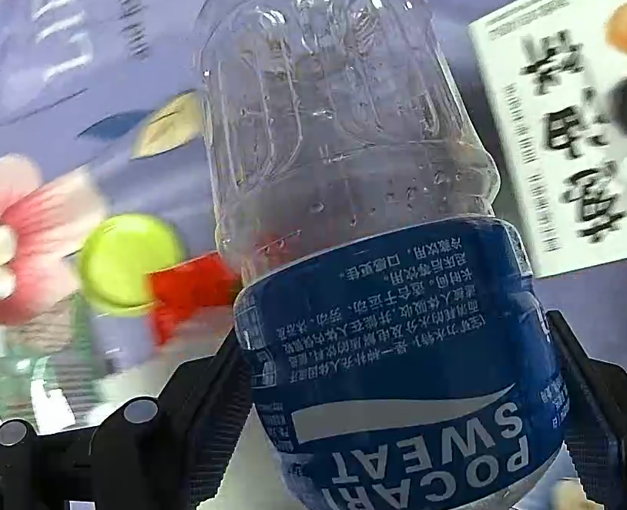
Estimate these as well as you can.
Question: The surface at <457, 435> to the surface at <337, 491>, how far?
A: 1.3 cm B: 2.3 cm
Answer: B: 2.3 cm

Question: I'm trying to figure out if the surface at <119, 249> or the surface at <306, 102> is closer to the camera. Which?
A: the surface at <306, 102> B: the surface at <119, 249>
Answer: A: the surface at <306, 102>

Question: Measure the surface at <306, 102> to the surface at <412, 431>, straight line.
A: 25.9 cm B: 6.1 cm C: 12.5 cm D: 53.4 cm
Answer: B: 6.1 cm

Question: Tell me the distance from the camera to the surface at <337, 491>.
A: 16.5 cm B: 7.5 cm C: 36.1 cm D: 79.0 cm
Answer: B: 7.5 cm

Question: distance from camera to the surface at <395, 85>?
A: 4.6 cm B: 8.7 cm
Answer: B: 8.7 cm

